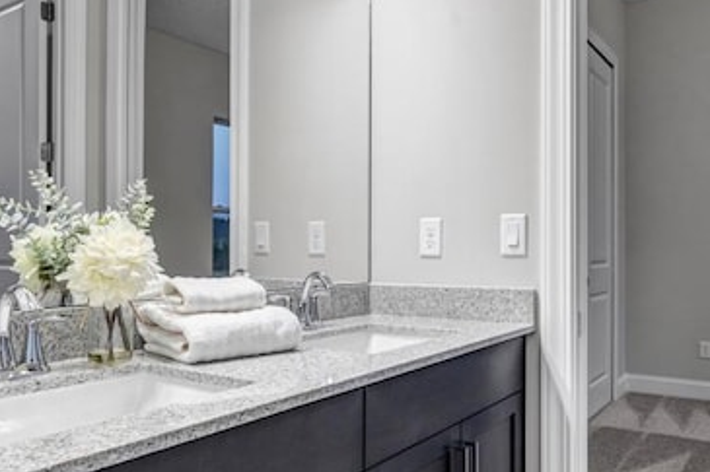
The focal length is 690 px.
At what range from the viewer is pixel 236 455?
0.92 m

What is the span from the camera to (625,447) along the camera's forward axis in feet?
11.4

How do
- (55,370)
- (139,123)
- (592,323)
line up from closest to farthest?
(55,370) → (139,123) → (592,323)

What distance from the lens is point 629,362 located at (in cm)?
470

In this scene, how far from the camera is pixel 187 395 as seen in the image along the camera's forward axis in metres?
1.23

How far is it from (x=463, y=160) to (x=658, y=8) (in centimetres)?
339

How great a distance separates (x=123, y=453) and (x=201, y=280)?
726mm

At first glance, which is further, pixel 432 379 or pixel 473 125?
pixel 473 125

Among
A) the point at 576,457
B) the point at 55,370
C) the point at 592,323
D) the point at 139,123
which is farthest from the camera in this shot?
the point at 592,323

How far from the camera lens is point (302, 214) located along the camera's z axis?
2.04 m

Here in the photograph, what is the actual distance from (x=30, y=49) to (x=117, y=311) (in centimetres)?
52

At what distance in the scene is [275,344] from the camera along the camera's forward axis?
1.43 metres

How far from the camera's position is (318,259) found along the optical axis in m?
2.07

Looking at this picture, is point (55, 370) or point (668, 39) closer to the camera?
point (55, 370)

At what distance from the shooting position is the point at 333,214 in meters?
2.12

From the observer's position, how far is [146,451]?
0.79m

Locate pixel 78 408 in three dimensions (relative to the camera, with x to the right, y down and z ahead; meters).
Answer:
(-0.47, 0.29, 1.16)

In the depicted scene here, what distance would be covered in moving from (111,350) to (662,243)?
164 inches

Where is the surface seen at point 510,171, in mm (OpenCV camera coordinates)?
(434, -176, 1920)

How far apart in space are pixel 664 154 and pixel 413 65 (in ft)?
10.2

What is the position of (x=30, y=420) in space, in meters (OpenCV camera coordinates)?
(-0.51, 0.29, 1.09)

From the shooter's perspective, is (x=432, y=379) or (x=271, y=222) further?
(x=271, y=222)

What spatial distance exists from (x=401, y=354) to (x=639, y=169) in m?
3.87
